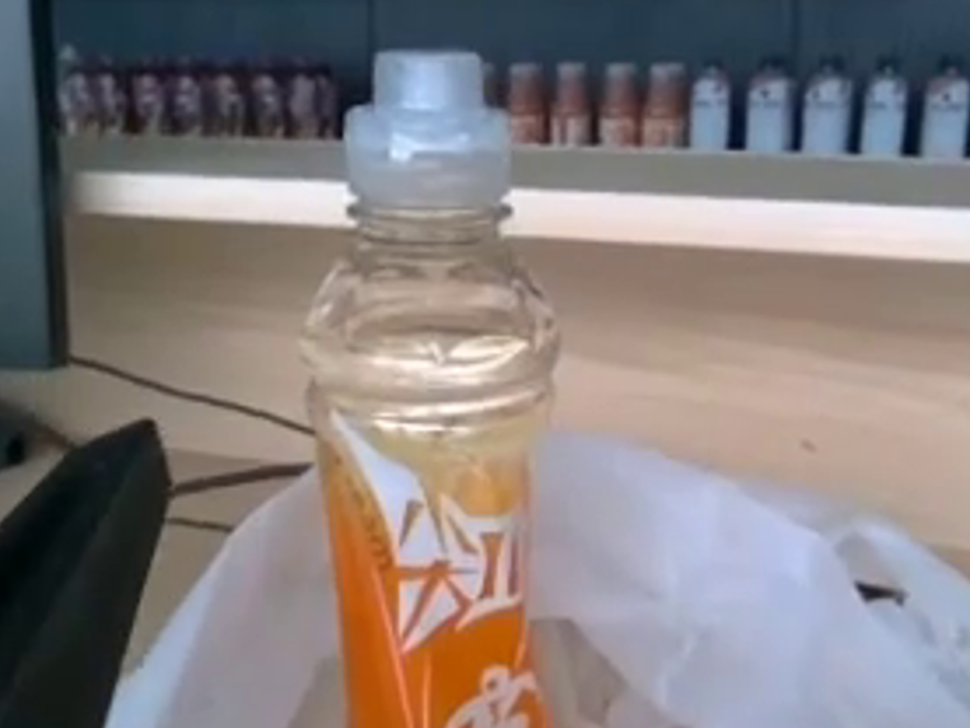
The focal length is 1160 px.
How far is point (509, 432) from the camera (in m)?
0.282
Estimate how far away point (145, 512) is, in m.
0.115
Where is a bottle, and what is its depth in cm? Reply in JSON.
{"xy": [425, 344], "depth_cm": 27.4}
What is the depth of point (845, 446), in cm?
54.9
